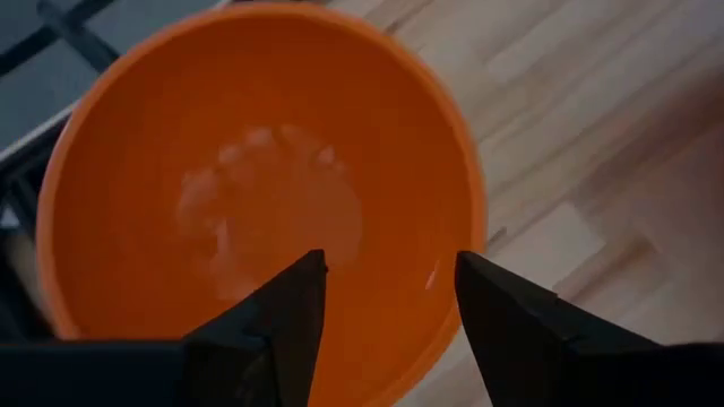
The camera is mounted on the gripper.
How should the TCP move vertically in its camera image, up or down, to point straight at the round orange plastic bowl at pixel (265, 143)?
Answer: up
Where is the round orange plastic bowl left-right relative to the gripper fingers, and how far in centimeters?
Answer: left: 7.6 cm
I need the approach-axis distance from the fingertips to the round orange plastic bowl. Give it in centimeters.
Answer: 14.3 cm
